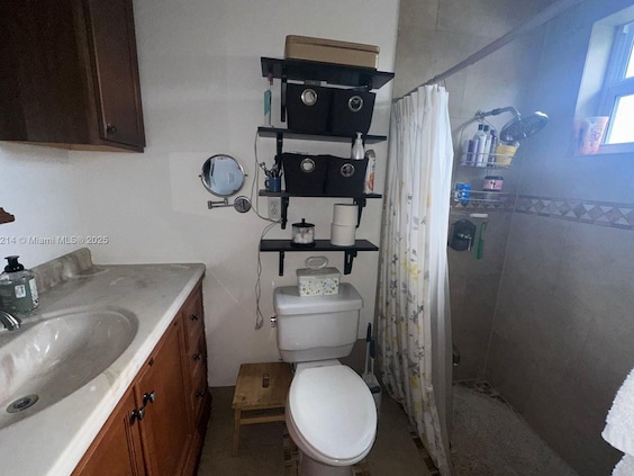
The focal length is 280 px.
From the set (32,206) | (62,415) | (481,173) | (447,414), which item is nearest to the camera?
(62,415)

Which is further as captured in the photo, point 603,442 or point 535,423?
point 535,423

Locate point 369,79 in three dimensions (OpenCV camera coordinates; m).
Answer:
(0.25, -0.75, 1.32)

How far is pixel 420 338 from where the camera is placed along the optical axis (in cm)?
128

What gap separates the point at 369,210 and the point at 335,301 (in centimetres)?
56

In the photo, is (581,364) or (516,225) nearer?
(581,364)

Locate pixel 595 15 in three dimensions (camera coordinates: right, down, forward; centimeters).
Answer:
(136, -109, 133)

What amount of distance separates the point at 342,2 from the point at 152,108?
3.48 feet

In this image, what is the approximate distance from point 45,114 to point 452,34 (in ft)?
6.12

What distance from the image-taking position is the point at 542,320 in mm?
1527

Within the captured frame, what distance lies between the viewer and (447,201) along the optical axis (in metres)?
1.22

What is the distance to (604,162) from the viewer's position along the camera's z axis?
1264 mm

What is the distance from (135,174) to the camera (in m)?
1.41

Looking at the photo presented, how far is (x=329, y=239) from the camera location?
1619mm

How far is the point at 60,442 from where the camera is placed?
50 centimetres

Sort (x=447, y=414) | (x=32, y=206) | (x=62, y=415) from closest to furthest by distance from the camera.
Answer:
(x=62, y=415), (x=32, y=206), (x=447, y=414)

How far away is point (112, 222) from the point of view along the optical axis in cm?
145

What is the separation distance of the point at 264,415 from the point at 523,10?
2635 millimetres

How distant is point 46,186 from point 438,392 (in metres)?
1.98

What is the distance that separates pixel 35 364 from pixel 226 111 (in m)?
1.22

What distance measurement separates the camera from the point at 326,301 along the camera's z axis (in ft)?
4.71

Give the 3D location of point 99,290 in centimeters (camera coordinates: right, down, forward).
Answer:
(-89, 22, 115)

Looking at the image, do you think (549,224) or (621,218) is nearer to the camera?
(621,218)
